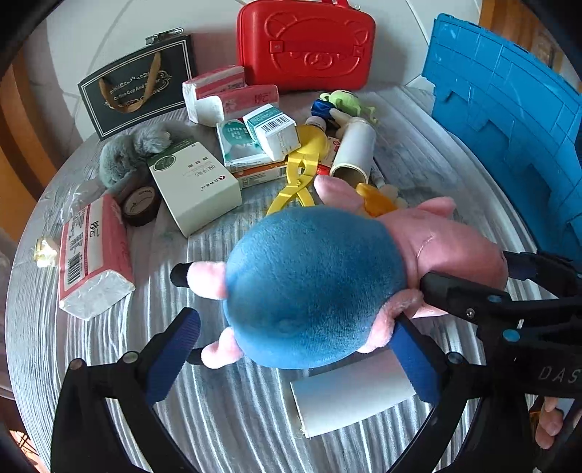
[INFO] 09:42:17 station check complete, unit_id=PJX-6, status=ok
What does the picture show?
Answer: A black gripper reaches toward a pink and blue plush toy on a cloth-covered table cluttered with small boxes and other items.
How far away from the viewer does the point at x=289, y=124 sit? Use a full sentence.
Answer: Seen from the camera, the point at x=289, y=124 lies at a depth of 8.2 in.
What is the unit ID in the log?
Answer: The unit ID is PJX-6.
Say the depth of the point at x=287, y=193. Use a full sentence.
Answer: The point at x=287, y=193 appears at a camera distance of 9.0 in.
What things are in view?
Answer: A pink and blue plush toy, several small boxes, a red case, a black box, a blue bin, a yellow-handled tool, a roll of tape, a grey fuzzy item and a black gripper.
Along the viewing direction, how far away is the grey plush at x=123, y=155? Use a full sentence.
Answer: The z-distance from the camera to the grey plush at x=123, y=155 is 8.2 in.
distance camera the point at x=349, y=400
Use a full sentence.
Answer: Along the camera's viewing axis, the point at x=349, y=400 is 4.8 in out.
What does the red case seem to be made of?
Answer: Hard plastic.
